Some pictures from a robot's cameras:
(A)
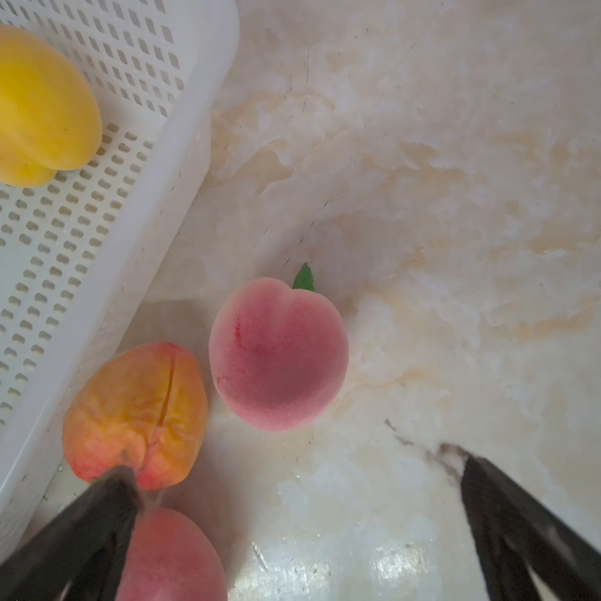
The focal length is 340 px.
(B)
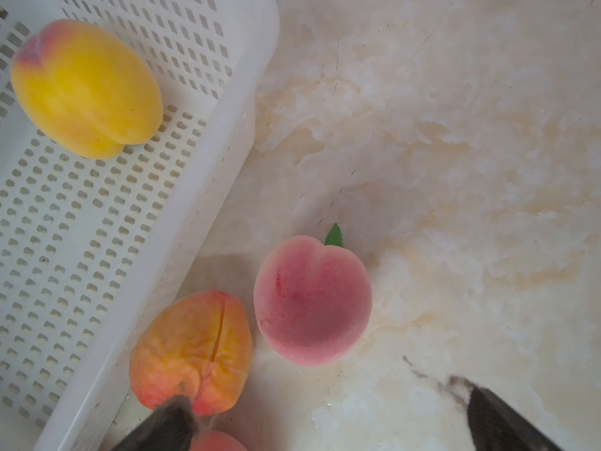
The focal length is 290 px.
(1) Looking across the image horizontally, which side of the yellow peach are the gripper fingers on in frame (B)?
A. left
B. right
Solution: B
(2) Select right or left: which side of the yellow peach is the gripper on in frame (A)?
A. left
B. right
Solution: B
